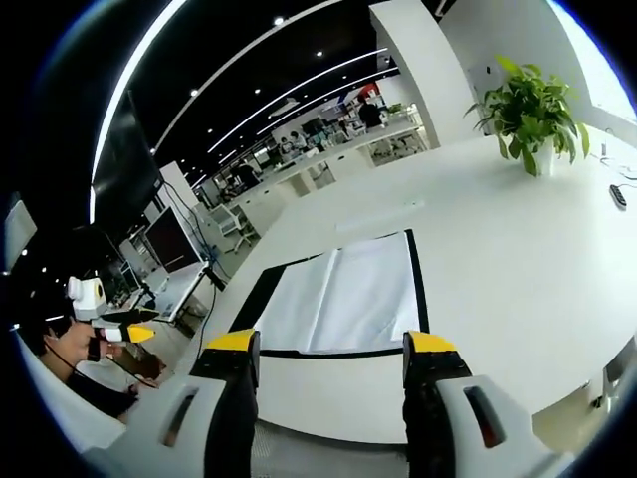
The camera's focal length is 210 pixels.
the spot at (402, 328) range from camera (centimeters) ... 28.3
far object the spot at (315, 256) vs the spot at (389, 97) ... spot at (389, 97)
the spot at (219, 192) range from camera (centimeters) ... 485.8
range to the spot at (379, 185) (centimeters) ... 85.4
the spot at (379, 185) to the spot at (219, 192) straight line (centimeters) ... 513.8
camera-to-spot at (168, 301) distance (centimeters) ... 56.0
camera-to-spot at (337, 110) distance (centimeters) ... 446.3
